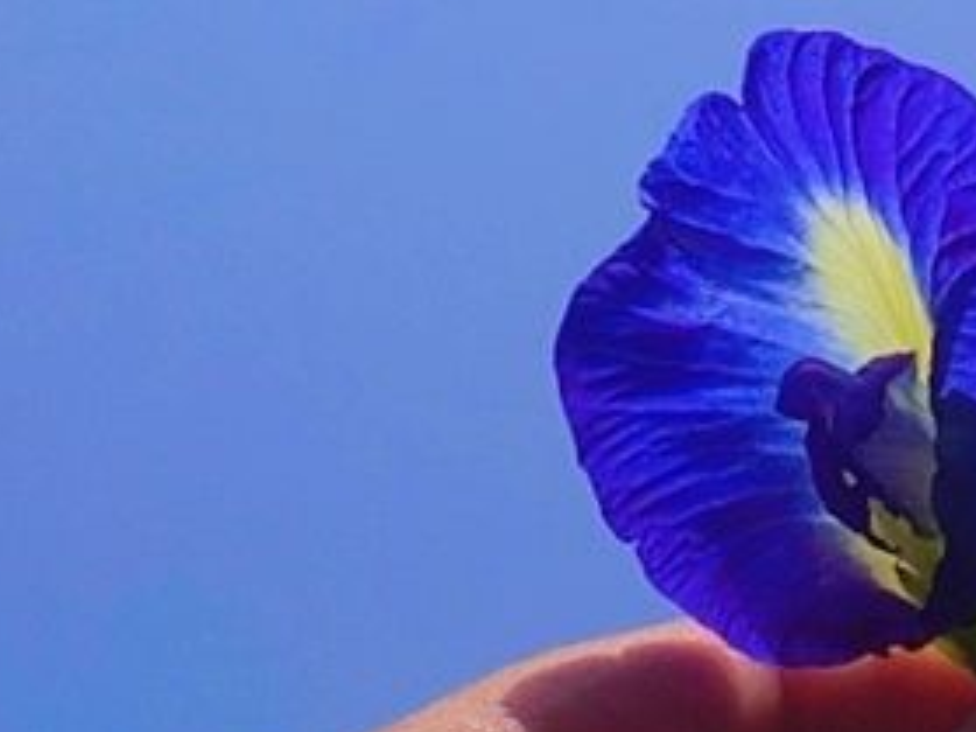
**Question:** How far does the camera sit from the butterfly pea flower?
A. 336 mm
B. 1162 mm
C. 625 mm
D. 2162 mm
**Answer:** A.

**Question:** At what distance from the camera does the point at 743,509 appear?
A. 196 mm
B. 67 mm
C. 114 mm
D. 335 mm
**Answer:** D.

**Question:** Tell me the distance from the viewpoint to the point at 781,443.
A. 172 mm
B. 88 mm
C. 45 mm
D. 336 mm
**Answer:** D.

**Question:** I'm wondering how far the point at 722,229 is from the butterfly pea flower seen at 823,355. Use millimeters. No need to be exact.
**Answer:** 12 mm

